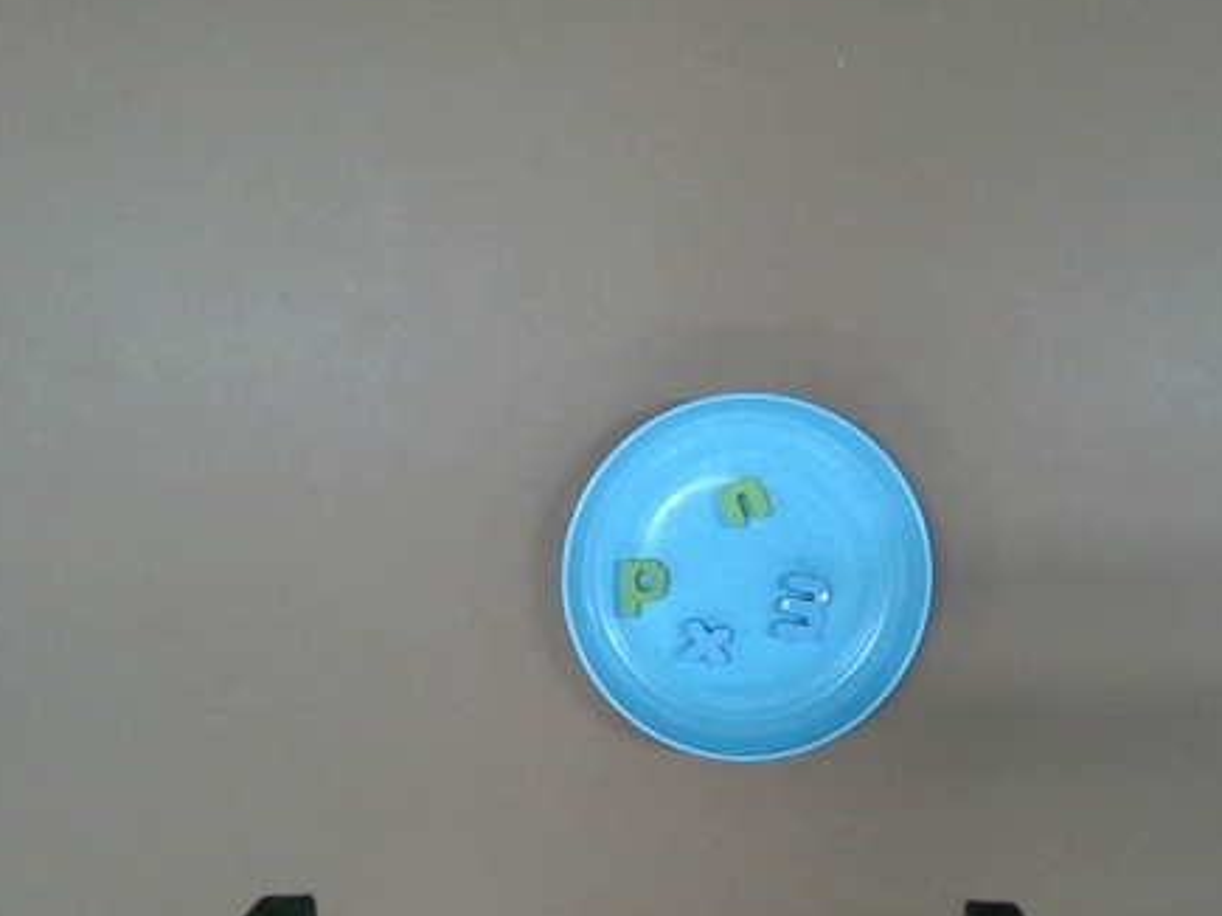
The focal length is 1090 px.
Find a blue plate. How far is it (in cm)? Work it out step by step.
Pixel: (745, 554)
Opposite edges: (563, 577), (931, 577)
Size in the image = 931 - 563 = 368 px
Real size ≈ 19.9 cm
Depth = focal length · real size / size in the image = 1090 · 19.9 / 368 = 58.9 cm
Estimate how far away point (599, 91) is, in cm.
58.1
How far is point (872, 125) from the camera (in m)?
0.590
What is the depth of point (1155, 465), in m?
0.618
